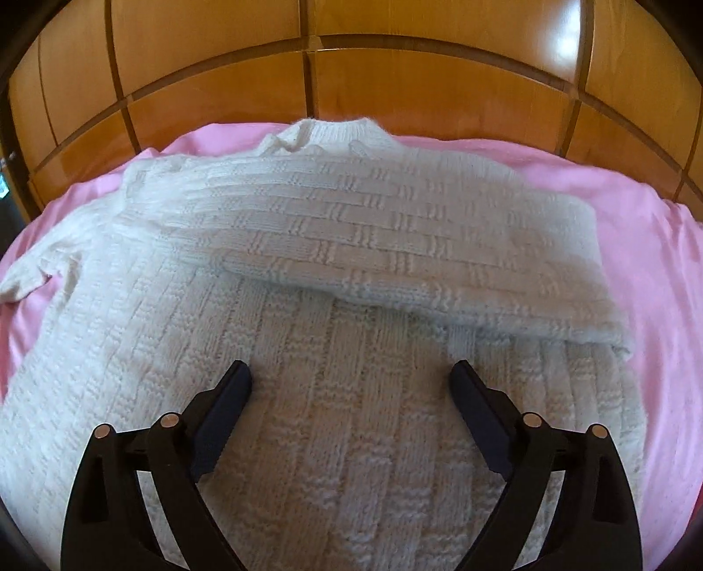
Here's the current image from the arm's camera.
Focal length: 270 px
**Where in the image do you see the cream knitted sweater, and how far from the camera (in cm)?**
334,395, 10.3 centimeters

